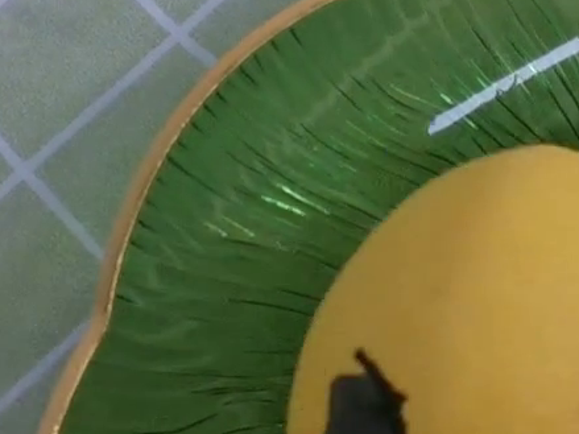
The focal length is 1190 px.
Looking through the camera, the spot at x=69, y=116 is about 26.6 centimetres away.
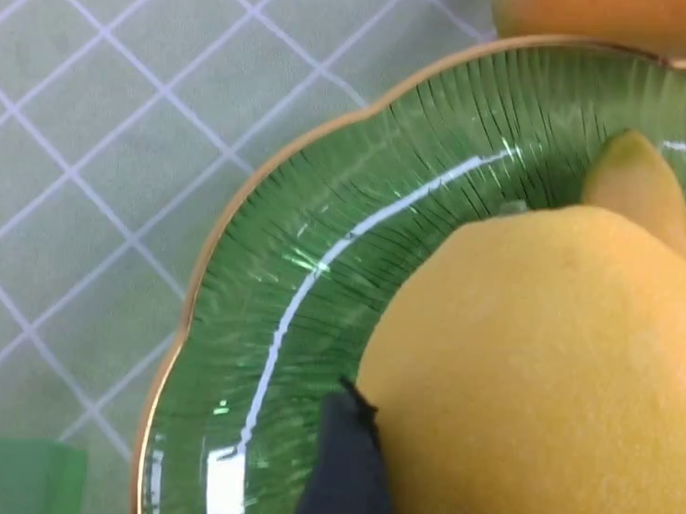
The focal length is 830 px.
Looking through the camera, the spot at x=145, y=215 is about 29.6 centimetres away.
